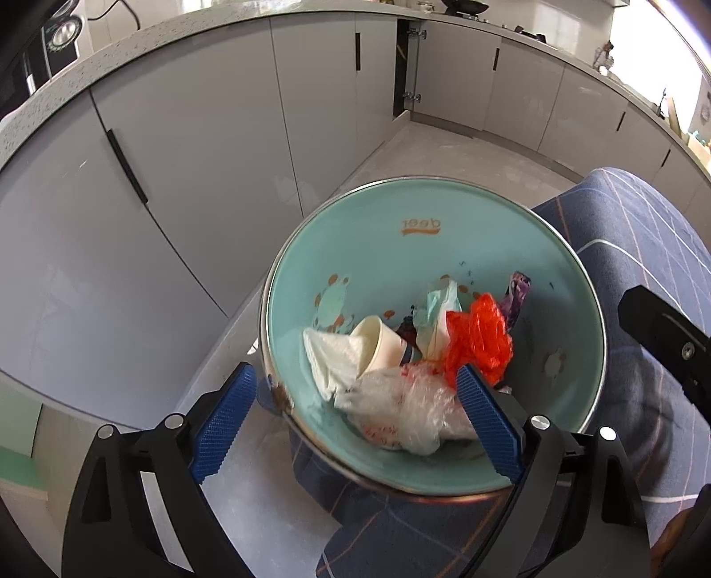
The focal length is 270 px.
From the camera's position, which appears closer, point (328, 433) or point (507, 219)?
point (328, 433)

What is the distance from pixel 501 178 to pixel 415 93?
2.498 feet

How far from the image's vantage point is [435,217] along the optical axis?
23.1 cm

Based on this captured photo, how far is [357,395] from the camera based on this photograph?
0.186 m

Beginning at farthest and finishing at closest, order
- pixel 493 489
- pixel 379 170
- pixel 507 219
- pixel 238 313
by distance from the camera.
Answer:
pixel 379 170 → pixel 238 313 → pixel 507 219 → pixel 493 489

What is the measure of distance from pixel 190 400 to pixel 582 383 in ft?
2.695

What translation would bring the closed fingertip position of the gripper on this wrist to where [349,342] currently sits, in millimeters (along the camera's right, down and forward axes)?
(-5, 9, 109)

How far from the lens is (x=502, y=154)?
1364 mm

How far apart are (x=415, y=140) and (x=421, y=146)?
67 mm

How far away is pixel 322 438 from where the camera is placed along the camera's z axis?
107 millimetres

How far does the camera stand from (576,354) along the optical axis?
0.143m

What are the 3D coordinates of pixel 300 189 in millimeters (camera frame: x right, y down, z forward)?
(-169, -312, 784)

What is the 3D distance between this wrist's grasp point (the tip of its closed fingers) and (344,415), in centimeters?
8.3

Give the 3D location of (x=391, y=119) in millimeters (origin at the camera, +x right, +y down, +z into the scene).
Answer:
(178, -870, 1178)

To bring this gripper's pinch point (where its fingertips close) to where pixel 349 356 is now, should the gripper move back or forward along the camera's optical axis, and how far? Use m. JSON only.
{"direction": "forward", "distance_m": 0.075}

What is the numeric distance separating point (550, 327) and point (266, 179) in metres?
0.660

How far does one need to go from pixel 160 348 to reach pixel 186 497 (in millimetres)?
605

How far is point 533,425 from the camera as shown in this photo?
6.3 cm

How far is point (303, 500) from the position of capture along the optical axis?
1.714 ft

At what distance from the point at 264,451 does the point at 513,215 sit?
713 millimetres

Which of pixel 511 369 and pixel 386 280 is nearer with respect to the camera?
pixel 511 369

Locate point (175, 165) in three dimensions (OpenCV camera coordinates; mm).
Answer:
(-316, -222, 366)

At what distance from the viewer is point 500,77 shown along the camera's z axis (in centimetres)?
101.4

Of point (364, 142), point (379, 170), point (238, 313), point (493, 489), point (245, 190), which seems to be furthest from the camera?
point (379, 170)

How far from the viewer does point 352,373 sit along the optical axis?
0.196 m

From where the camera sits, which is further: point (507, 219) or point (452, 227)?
point (452, 227)

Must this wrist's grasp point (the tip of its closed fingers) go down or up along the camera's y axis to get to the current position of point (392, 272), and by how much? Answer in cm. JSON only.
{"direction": "up", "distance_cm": 5.5}
